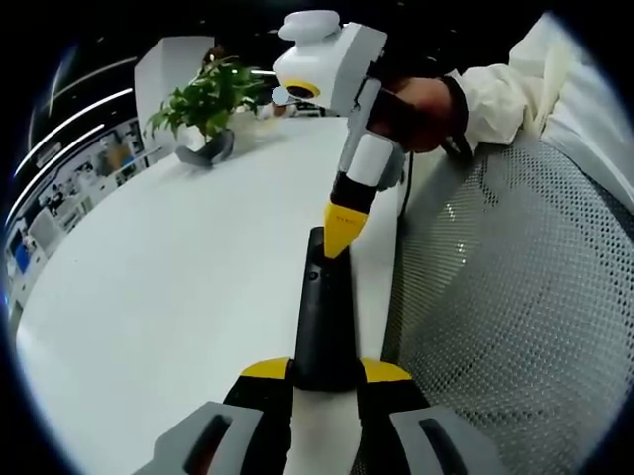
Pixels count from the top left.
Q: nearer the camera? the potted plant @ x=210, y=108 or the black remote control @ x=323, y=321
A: black remote control
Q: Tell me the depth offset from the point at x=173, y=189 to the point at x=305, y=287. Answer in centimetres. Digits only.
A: -21.2
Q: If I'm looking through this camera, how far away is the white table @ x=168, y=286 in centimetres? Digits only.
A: 16.7
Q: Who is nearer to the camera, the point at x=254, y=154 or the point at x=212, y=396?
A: point at x=212, y=396
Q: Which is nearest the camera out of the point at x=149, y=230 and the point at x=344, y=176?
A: point at x=344, y=176
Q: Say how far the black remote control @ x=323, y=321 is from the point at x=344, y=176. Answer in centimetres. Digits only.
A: 9.1
